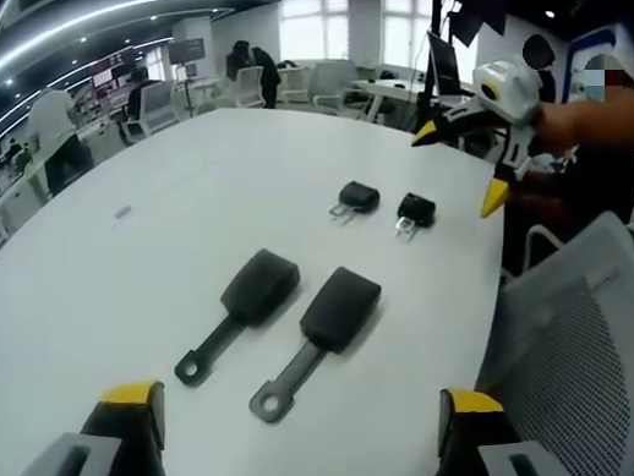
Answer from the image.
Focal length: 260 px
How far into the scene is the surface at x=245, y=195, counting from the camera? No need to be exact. The depth is 41 centimeters.
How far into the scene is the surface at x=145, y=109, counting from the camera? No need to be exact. The depth is 182 centimeters.
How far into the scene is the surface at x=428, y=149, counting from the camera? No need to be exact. The depth is 61 centimeters.
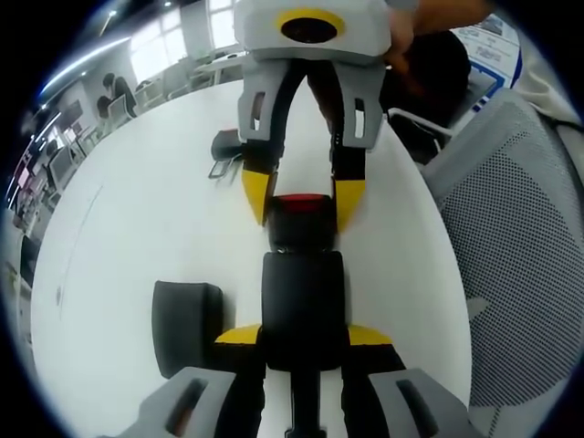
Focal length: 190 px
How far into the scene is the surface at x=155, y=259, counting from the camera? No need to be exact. The depth is 14 centimeters.
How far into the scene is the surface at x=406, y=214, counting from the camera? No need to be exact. The depth is 17 centimeters.
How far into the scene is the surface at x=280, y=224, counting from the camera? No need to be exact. The depth is 13 centimeters.
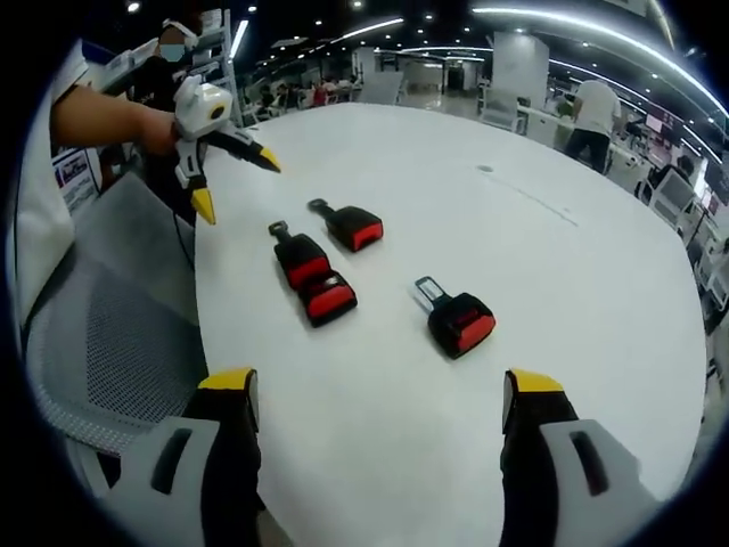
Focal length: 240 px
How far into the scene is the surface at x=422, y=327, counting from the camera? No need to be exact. The depth is 23 centimeters.
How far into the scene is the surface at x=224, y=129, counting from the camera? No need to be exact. The depth is 26 centimeters.
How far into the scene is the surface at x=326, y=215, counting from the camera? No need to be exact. The depth is 34 centimeters.
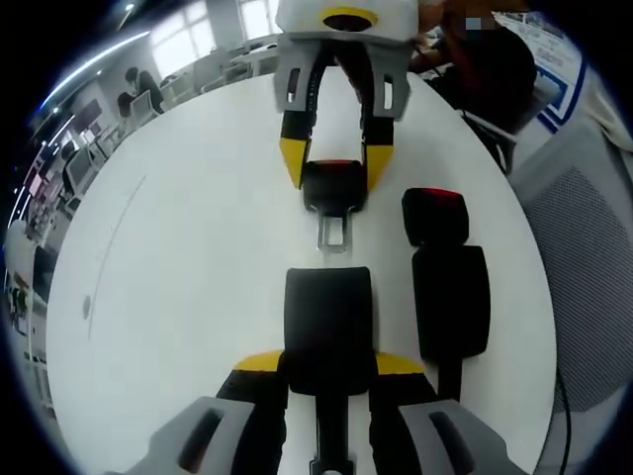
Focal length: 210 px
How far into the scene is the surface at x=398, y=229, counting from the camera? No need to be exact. The depth is 16 centimeters.
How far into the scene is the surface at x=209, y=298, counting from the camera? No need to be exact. The depth is 14 centimeters.
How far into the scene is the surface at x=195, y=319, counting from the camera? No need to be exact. The depth is 14 centimeters.
